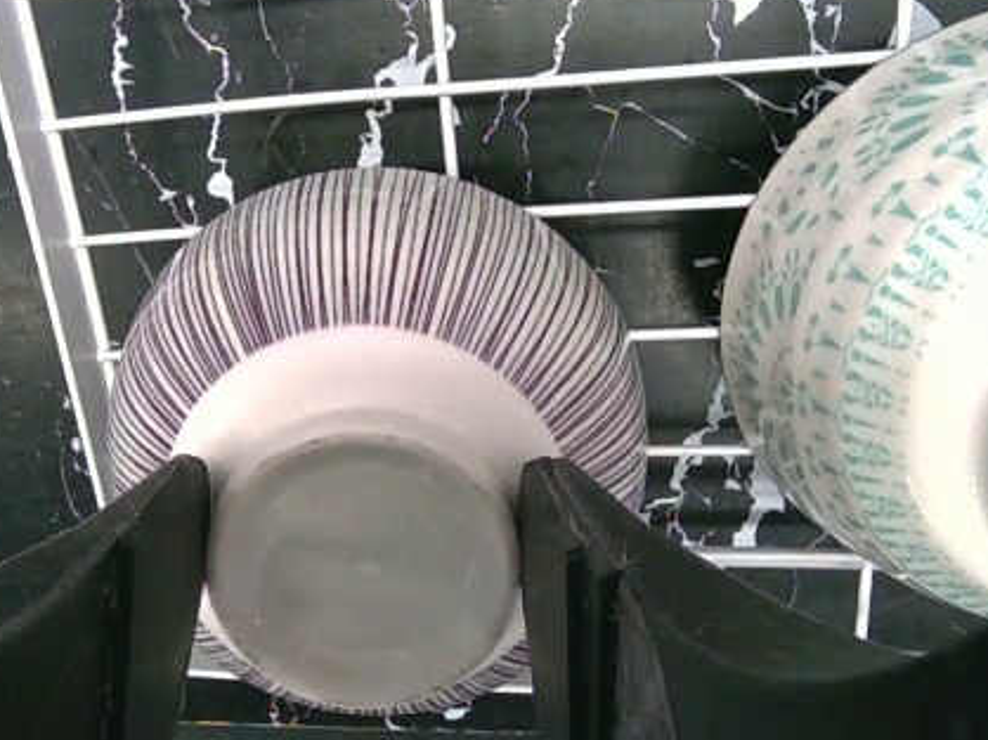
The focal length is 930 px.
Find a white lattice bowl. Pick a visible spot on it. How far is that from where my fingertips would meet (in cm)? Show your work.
Where the fingertips would meet: pixel (369, 475), depth ~ 14.9 cm
White lattice bowl: pixel (951, 284), depth ~ 13.2 cm
Forward = object depth - fingertip depth = 13.2 - 14.9 = -1.7 cm
Right of the fingertips ~ 8.4 cm
Down from the fingertips ~ -2.9 cm
Straight-line distance = sqrt(forward**2 + right**2 + down**2) = sqrt((-1.7)**2 + 8.4**2 + (-2.9)**2) = 9.0 cm
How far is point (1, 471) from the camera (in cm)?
28.3
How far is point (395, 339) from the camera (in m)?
0.15
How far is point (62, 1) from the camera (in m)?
0.23
